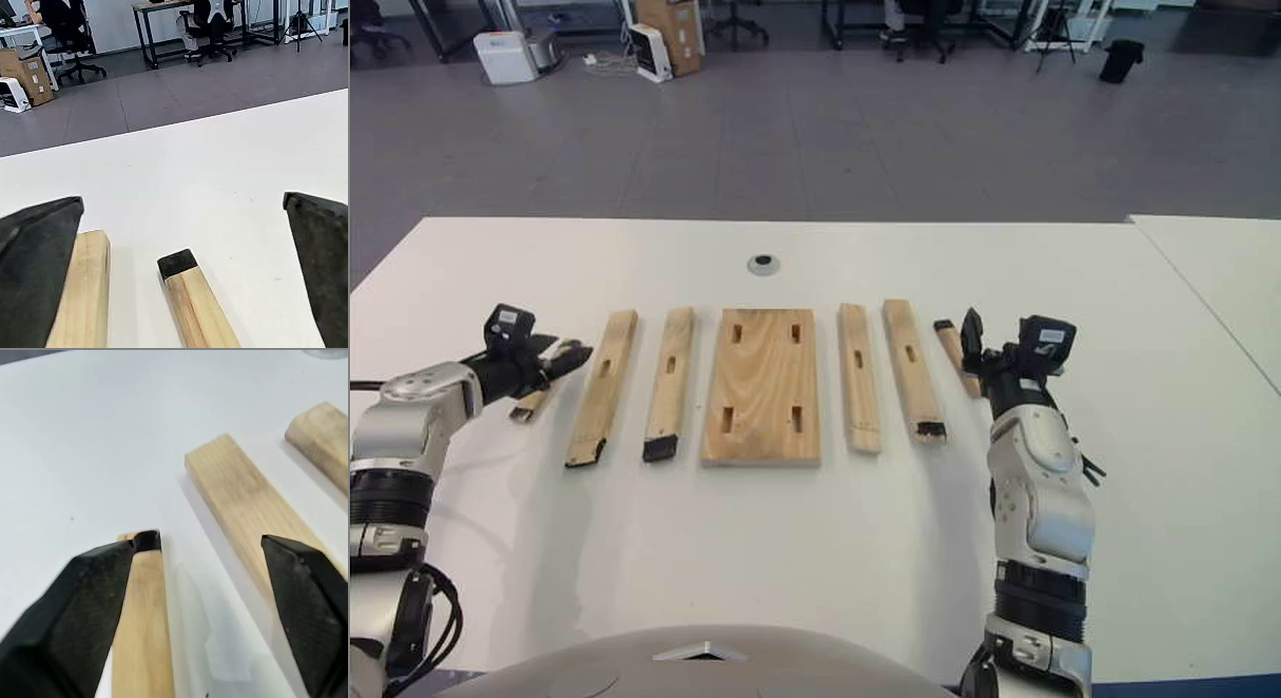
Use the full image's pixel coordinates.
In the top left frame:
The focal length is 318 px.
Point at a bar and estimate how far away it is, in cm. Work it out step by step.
Pixel: (204, 331)
Edges: (182, 341), (225, 319)
Span in the image = √((225 − 182)² + (341 − 319)²) = 48 px
Real span ≈ 2.7 cm
Depth = focal length × real span ÷ span in the image = 318 × 2.7 ÷ 48 = 17.9 cm
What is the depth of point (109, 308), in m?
0.205
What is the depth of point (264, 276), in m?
0.208
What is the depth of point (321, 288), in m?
0.078
